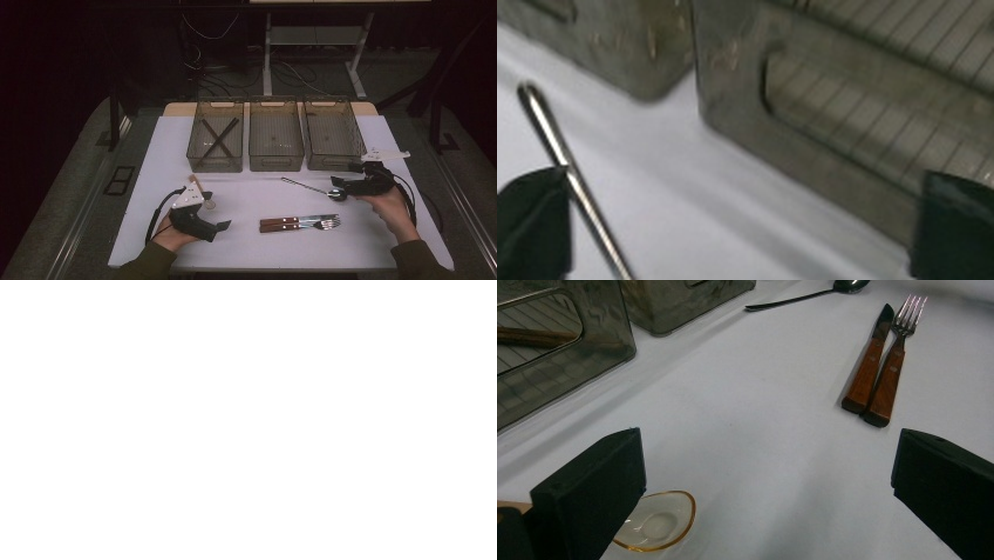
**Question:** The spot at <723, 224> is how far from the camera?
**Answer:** Approx. 17.8 cm

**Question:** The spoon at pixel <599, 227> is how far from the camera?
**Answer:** Approx. 17.7 cm

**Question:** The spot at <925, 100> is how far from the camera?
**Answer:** Approx. 12.4 cm

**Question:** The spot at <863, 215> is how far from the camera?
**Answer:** Approx. 17.3 cm

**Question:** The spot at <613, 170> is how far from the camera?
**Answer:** Approx. 19.3 cm

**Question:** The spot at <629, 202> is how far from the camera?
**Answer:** Approx. 18.4 cm

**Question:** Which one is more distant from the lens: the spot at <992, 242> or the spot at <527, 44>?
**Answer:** The spot at <527, 44>

